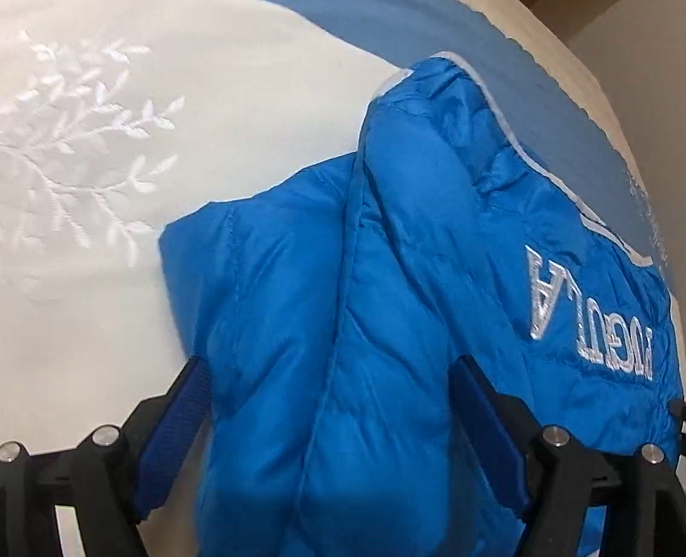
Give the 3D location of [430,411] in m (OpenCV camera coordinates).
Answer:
(0.028, 0.042, 0.111)

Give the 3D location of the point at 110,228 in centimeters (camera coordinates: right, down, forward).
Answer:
(-9.5, -2.0, 13.1)

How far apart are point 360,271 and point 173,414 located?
7.3cm

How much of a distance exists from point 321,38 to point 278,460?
25.7cm

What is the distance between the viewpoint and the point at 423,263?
13.2 cm

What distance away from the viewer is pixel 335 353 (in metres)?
0.111

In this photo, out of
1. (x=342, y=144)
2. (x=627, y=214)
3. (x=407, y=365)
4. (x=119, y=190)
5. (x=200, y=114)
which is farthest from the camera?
(x=627, y=214)

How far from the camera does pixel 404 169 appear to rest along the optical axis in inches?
5.63

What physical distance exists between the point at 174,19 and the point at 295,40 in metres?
0.083

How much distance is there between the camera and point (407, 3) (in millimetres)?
318

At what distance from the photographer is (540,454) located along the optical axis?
0.228 feet

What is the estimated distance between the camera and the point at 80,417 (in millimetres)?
105

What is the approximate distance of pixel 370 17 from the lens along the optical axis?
0.267 meters

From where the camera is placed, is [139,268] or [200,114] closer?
[139,268]

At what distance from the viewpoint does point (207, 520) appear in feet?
0.291

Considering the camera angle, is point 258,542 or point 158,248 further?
point 158,248

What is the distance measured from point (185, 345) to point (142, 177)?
0.255 ft

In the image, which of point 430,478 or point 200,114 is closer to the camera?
point 430,478

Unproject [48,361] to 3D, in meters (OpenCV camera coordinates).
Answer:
(-0.109, 0.032, 0.104)

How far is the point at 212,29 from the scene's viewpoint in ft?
0.606

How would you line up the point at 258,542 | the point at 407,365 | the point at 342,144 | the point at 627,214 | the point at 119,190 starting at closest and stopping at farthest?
the point at 258,542 < the point at 407,365 < the point at 119,190 < the point at 342,144 < the point at 627,214

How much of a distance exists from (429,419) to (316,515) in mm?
45

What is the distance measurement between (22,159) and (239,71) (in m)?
0.129
